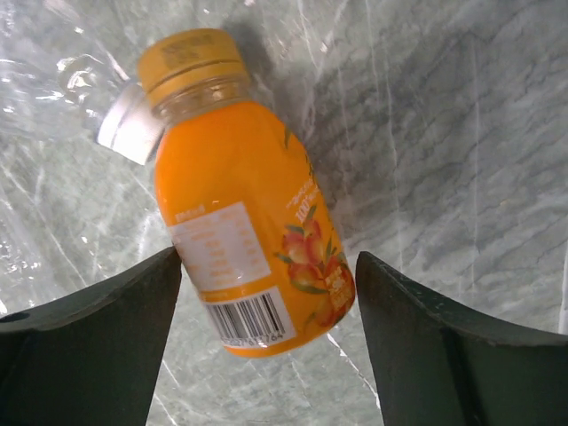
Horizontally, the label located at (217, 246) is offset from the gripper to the left.
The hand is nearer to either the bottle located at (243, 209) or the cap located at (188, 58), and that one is the bottle.
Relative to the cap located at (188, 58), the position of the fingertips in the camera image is lower.
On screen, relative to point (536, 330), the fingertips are higher.
